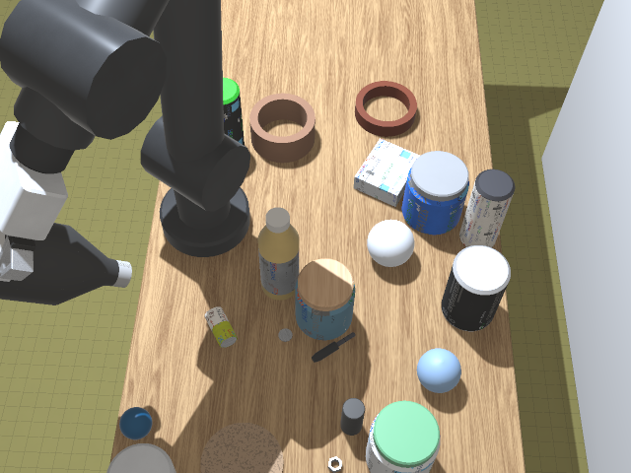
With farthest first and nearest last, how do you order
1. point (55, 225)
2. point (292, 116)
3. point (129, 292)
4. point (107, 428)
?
point (129, 292), point (107, 428), point (292, 116), point (55, 225)

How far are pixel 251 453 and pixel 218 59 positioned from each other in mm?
478

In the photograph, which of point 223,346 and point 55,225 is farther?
point 223,346

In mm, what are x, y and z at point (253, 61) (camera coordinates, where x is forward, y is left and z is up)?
(1380, 105, 297)

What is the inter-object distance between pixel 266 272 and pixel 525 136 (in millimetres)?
1444

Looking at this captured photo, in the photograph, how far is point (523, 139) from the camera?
2.310 metres

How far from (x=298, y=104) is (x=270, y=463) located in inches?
21.86

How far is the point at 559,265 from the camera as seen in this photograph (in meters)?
2.066

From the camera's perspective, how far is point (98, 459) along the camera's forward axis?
1.787m

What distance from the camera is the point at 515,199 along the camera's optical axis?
219.4cm

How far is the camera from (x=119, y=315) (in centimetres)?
198.2

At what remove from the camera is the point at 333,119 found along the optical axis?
4.302ft

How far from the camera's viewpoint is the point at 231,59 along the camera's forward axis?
1381 millimetres

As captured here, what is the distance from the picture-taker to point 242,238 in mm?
1175

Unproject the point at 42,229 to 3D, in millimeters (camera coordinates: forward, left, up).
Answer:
(766, 257, 7)

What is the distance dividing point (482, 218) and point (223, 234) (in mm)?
360

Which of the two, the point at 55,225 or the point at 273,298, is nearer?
the point at 55,225
